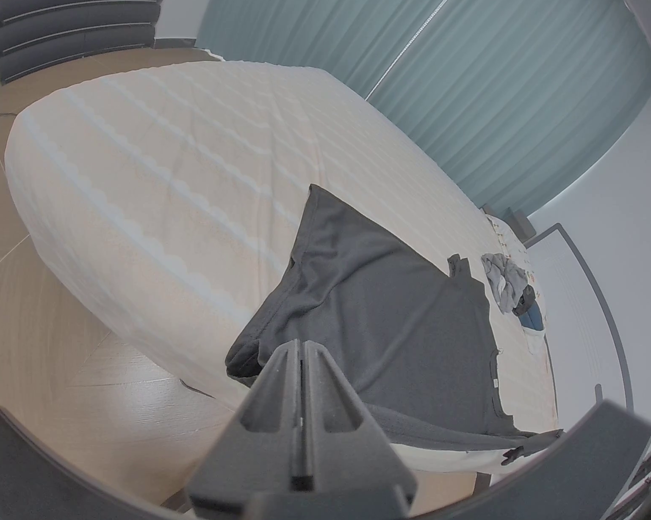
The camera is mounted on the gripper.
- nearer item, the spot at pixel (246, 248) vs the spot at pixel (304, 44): the spot at pixel (246, 248)
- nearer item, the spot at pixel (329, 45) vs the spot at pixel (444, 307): the spot at pixel (444, 307)
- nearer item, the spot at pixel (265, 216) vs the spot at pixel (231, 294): the spot at pixel (231, 294)
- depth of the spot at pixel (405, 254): 16 in
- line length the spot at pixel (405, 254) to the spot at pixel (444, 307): 5 in
